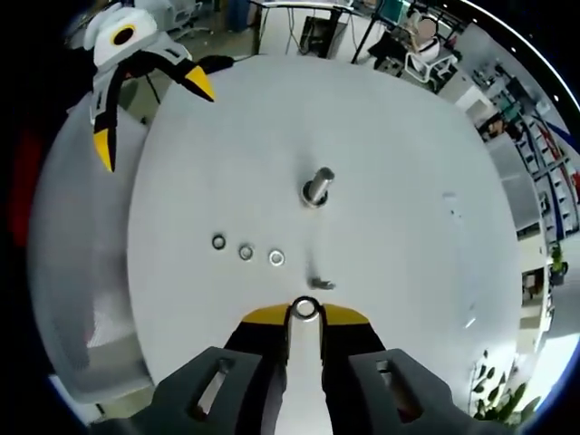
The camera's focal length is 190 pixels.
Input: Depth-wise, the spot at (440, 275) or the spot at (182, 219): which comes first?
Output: The spot at (182, 219)
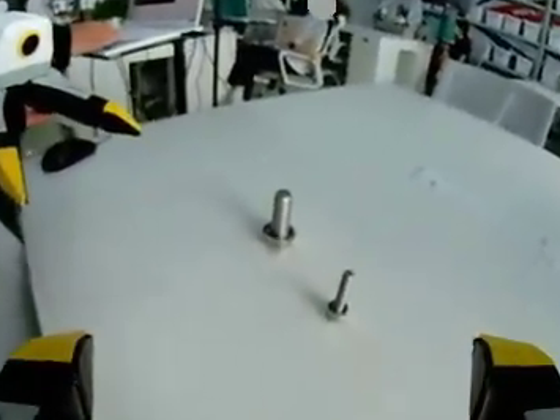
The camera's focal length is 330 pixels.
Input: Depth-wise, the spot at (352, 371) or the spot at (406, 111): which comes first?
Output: The spot at (352, 371)
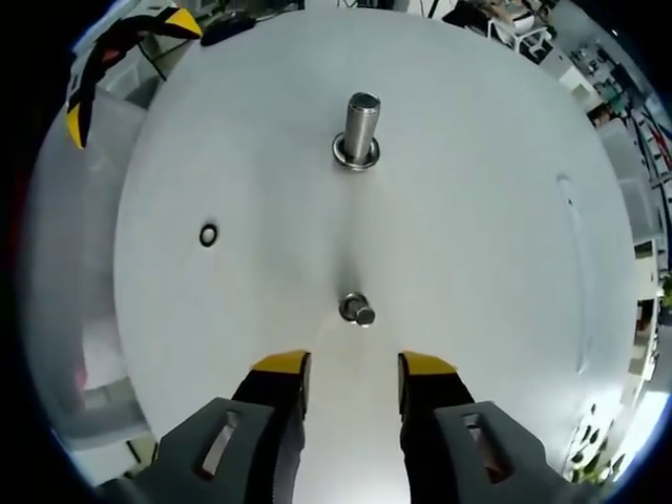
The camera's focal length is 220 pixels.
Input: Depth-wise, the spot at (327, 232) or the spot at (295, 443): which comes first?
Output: The spot at (295, 443)
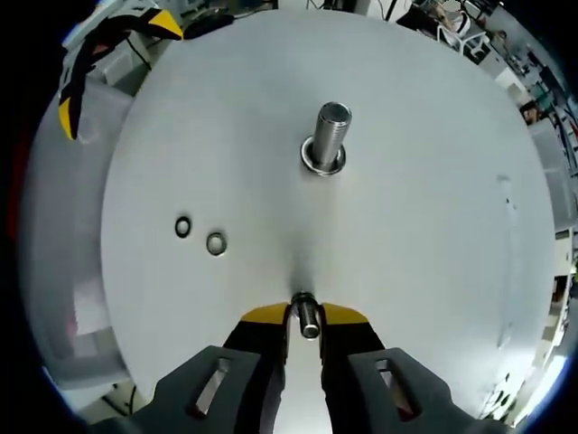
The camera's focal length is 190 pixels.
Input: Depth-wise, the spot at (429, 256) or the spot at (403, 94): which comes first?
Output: The spot at (429, 256)
